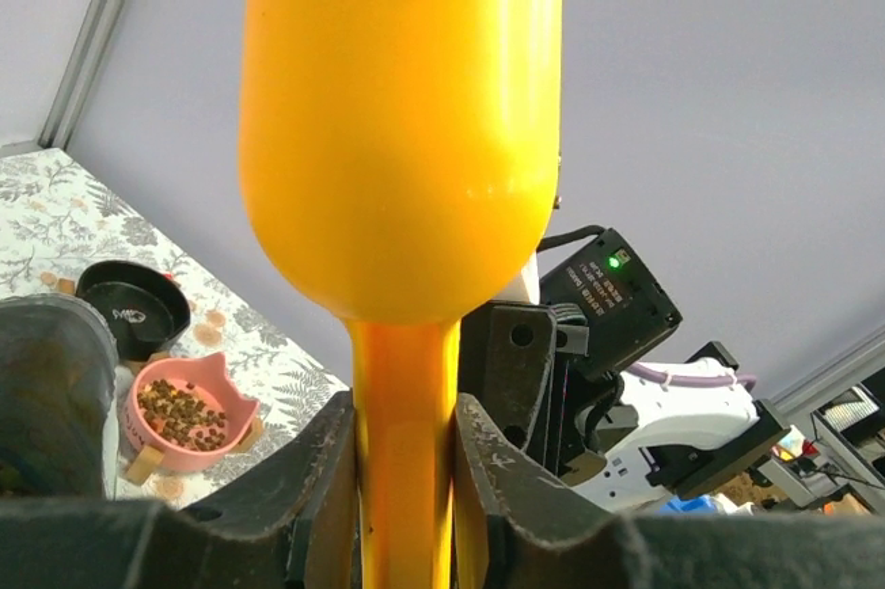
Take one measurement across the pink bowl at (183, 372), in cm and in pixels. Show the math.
Actual size ≈ 13.3 cm
Edges: (135, 447), (230, 378)
Size in the image = √((230 − 135)² + (447 − 378)²) = 117 px
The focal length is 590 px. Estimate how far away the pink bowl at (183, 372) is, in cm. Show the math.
Distance from the camera = focal length × actual size ÷ size in the image = 590 × 13.3 ÷ 117 = 67.1 cm
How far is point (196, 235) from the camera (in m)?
0.888
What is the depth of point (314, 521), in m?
0.074
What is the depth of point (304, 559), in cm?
6.8
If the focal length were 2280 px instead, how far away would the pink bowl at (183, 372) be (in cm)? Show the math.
Distance from the camera = focal length × actual size ÷ size in the image = 2280 × 13.3 ÷ 117 = 259.2 cm
